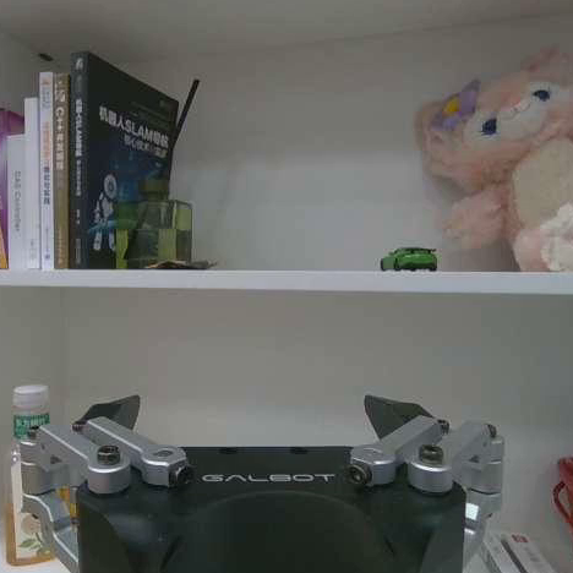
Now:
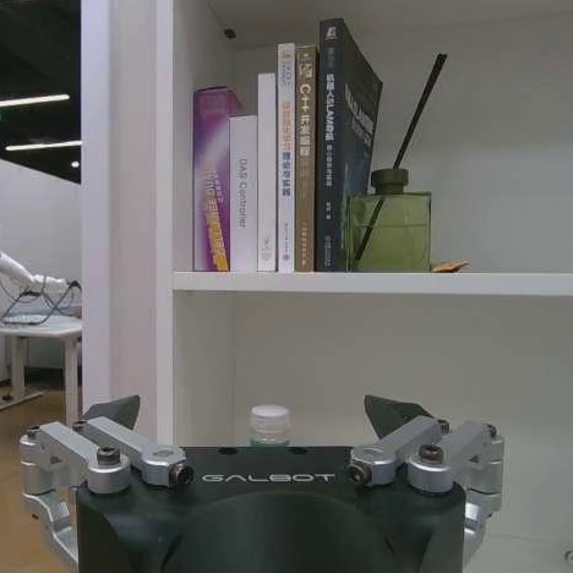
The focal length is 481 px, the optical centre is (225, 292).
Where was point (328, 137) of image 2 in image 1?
[77, 153]
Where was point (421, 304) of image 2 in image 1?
[214, 299]
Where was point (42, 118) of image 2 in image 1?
hidden
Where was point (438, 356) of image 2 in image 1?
[229, 346]
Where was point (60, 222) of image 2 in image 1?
hidden
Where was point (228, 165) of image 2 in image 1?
[6, 177]
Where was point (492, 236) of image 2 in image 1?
[270, 238]
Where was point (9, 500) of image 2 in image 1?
out of view
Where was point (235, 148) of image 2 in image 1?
[11, 162]
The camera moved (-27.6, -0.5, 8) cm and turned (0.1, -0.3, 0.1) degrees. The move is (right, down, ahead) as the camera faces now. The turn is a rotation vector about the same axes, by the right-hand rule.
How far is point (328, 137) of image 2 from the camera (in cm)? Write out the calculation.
In image 1: (77, 153)
Lens distortion: small
With the camera's turn undone = (77, 153) rotated by (-0.1, 0.3, -0.1) degrees = (80, 154)
Parallax in x = 80 - 328 = -248 px
Pixels from centre = 80 - 225 = -145 px
Depth = (focal length × move right - pixels from centre × move ahead) / parallax = (481 × (-27.6) - (-145) × 8) / (-248) = (-13275.6 - (-1160)) / (-248) = -12115.6 / (-248) = 48.9 cm
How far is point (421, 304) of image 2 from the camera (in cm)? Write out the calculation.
In image 1: (214, 299)
Lens distortion: small
With the camera's turn undone = (214, 299) rotated by (-0.1, 0.3, -0.1) degrees = (217, 300)
Parallax in x = 217 - 421 = -204 px
Pixels from centre = 217 - 225 = -8 px
Depth = (focal length × move right - pixels from centre × move ahead) / parallax = (481 × (-27.6) - (-8) × 8) / (-204) = (-13275.6 - (-64)) / (-204) = -13211.6 / (-204) = 64.8 cm
